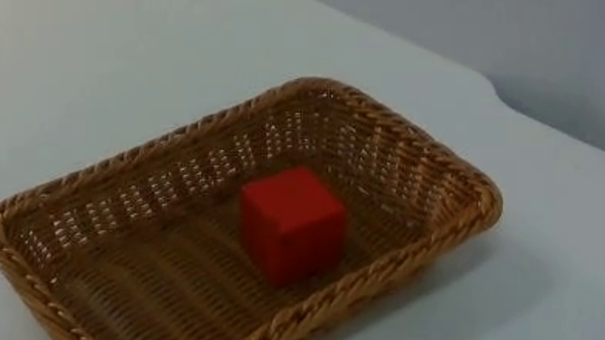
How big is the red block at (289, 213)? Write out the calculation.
Actual size ≈ 6.7 cm
Endpoints: (275, 175), (311, 273)
Apparent size = sqrt((311 - 275)^2 + (273 - 175)^2) = 104 px
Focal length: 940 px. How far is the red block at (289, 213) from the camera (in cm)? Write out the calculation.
Depth = focal length * actual size / apparent size = 940 * 6.7 / 104 = 60.6 cm
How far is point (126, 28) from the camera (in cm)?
87.4
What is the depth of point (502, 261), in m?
0.64
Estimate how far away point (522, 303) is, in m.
0.61
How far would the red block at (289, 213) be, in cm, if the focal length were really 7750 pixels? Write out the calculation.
Depth = focal length * actual size / apparent size = 7750 * 6.7 / 104 = 499.3 cm
